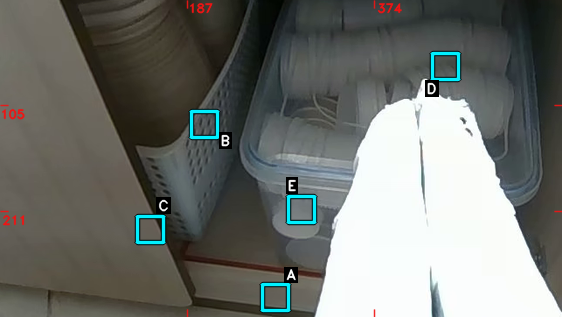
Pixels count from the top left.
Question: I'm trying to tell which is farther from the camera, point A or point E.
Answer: point A

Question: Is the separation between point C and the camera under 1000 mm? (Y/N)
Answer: Y

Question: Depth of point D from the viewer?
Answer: 632 mm

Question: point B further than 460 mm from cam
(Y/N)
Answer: Y

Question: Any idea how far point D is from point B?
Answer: 286 mm

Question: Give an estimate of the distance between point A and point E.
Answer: 158 mm

